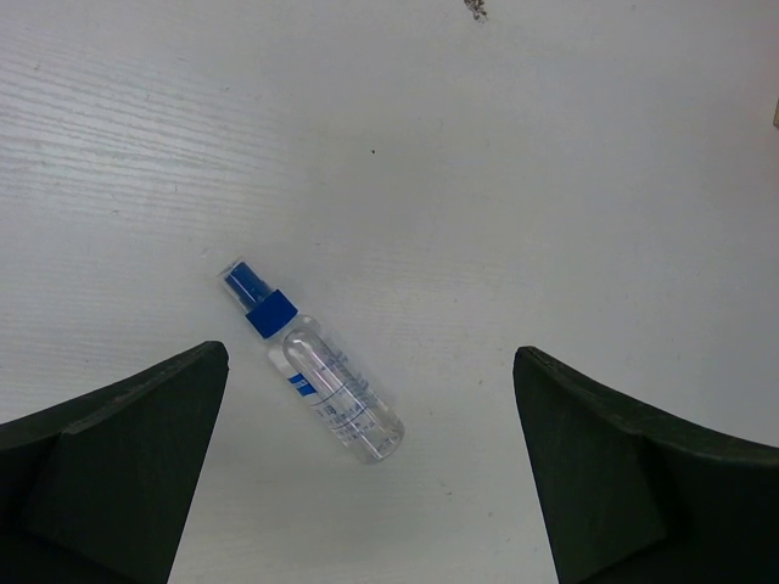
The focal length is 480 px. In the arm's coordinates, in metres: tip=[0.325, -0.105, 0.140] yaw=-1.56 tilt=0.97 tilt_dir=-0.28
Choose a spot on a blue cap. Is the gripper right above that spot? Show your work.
Blue cap: pixel (269, 307)
Spot straight below the gripper: (298, 338)
Gap right in the picture ≈ -0.015 m
Gap up in the picture ≈ 0.015 m
Picture right, in the arm's axes = (cos(yaw), sin(yaw)) = (cos(-1.56), sin(-1.56)) = (0.011, -1.000)
Picture up, in the arm's axes = (-sin(yaw), cos(yaw)) = (1.000, 0.011)
Move = gap right × picture right + gap up × picture up = -0.015 × (0.011, -1.000) + 0.015 × (1.000, 0.011) = (0.015, 0.015) m
Target = tip + move = (0.325, -0.105) + (0.015, 0.015) = (0.340, -0.090) m
Distance to move = √(0.015² + 0.015²) = 0.021 m
Lined up (within 0.02 m)? 0.021 ≥ 0.02, so no
